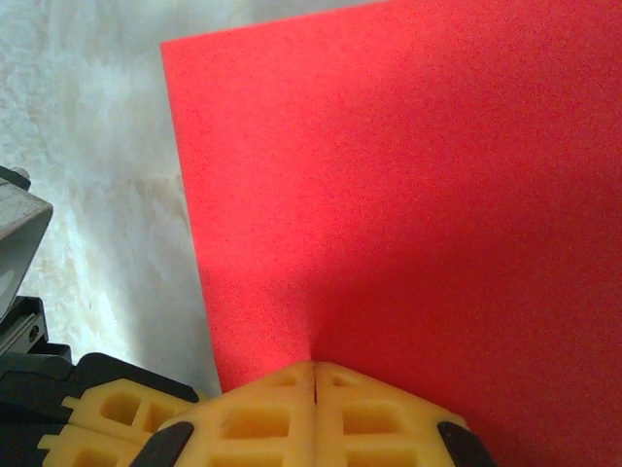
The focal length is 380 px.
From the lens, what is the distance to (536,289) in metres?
0.060

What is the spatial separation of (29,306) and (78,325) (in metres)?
0.132

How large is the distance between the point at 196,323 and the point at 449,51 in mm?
119

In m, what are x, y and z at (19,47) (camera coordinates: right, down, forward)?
(-0.204, -0.133, 0.265)

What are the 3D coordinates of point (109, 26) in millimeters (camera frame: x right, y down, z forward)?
(-85, -88, 158)

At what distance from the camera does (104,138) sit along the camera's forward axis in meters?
0.178

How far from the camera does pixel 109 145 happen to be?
17.5cm

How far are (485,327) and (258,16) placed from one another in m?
0.089

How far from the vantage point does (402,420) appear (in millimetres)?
66

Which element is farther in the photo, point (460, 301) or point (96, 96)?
point (96, 96)

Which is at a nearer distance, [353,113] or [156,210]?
[353,113]

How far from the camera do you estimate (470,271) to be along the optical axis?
66 mm

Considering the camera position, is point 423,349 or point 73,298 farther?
point 73,298

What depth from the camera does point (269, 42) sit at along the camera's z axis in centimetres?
8.2

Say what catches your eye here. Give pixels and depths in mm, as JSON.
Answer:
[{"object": "paper", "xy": [408, 195], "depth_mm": 70}, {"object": "pale table", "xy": [98, 146], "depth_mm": 184}]

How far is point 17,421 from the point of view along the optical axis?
0.331ft

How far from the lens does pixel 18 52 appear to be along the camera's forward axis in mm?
267
